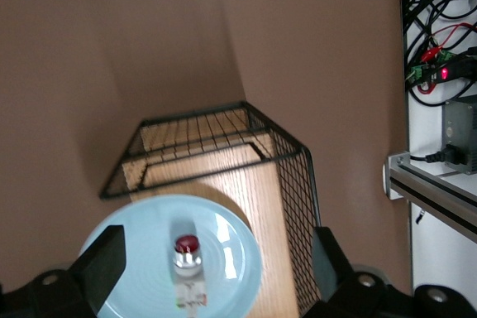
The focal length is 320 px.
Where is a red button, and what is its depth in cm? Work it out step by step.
Pixel: (188, 243)
Edge pixels: (175, 243), (198, 243)
Apparent span = 198 - 175 = 23 px
Physical span ≈ 2.4 cm
Depth = focal length * physical span / apparent span = 320 * 2.4 / 23 = 33.4 cm
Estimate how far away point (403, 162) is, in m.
0.54
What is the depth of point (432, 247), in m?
0.60
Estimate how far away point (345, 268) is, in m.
0.12
